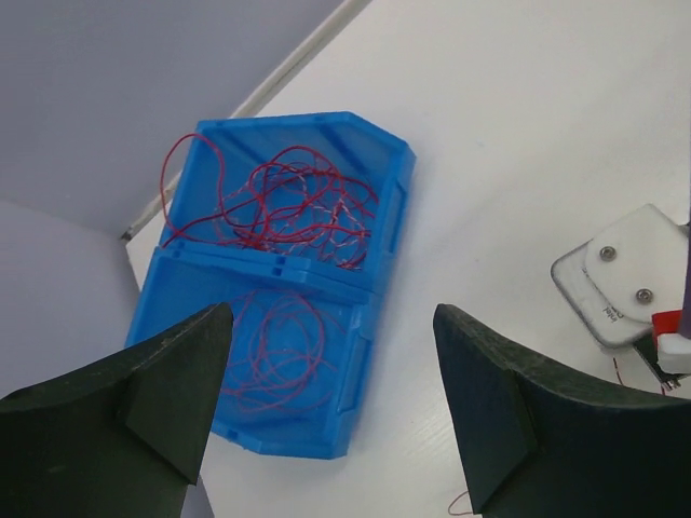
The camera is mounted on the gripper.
Give me the direct distance from the surface at (x=618, y=208) to the surface at (x=299, y=287). Use mm.

292 millimeters

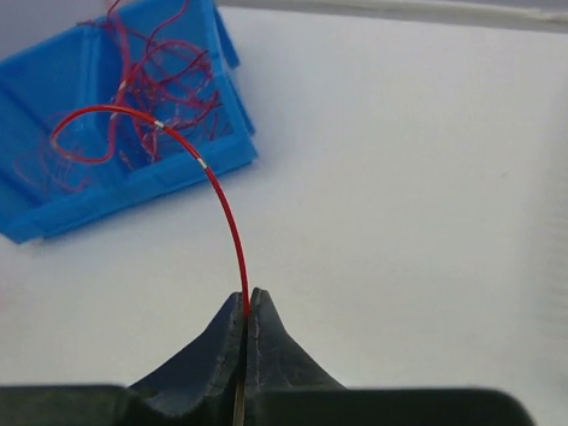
Give me the direct distance from the surface at (x=406, y=10) to the surface at (x=549, y=112). Use mm.

248 millimeters

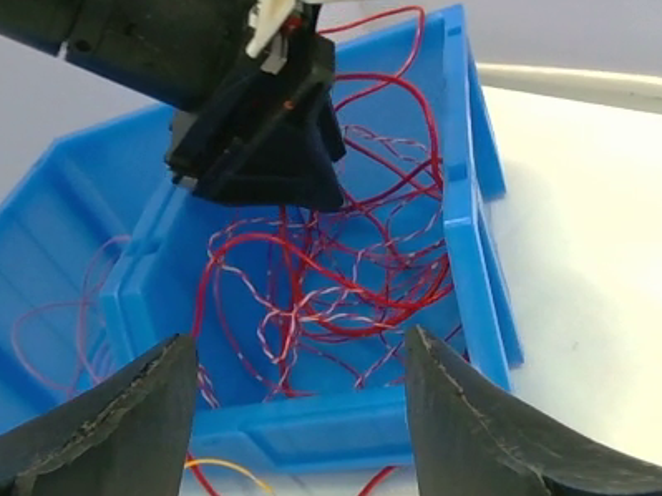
Give me the direct distance from the surface at (x=326, y=45) to the surface at (x=342, y=476). Use mm.

190 millimeters

